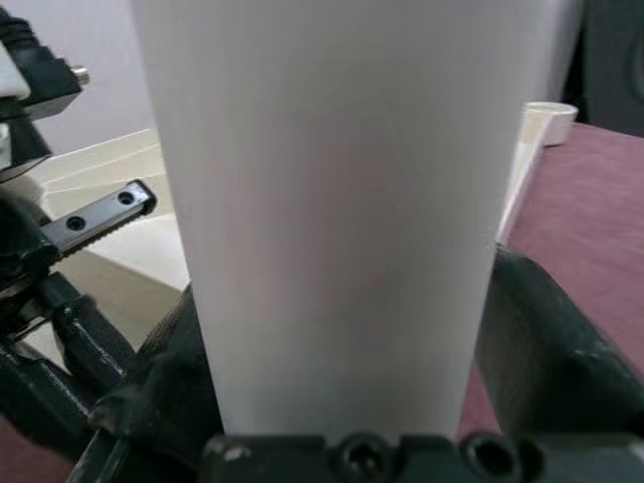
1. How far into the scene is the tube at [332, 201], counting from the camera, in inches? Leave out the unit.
2.1
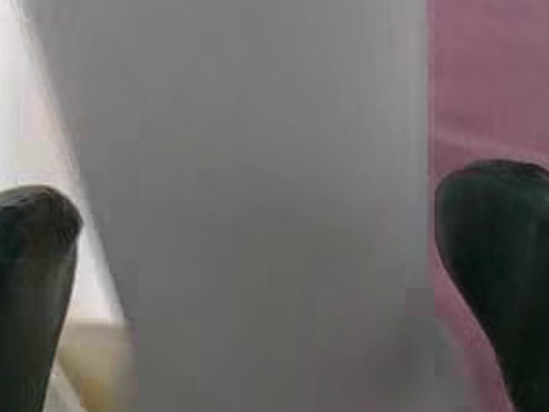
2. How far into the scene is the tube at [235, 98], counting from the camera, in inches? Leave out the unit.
2.7
